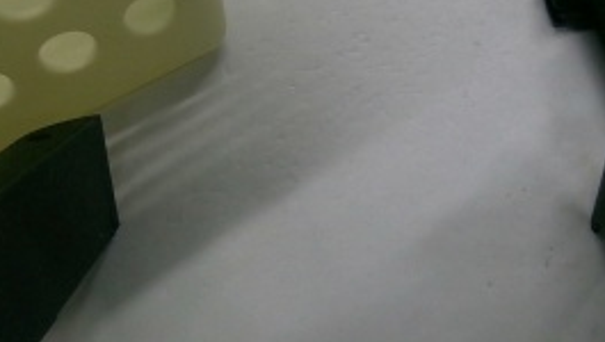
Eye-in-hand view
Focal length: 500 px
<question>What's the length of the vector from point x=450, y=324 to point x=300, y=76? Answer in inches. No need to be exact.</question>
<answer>2 inches.</answer>
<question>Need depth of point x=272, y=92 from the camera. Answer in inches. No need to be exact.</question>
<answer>4 inches.</answer>
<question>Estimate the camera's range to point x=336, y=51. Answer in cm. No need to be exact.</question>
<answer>11 centimetres.</answer>
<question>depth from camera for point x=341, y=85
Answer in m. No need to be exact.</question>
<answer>0.11 metres.</answer>
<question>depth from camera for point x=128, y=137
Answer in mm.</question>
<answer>103 millimetres.</answer>
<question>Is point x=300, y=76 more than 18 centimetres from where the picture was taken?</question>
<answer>No.</answer>
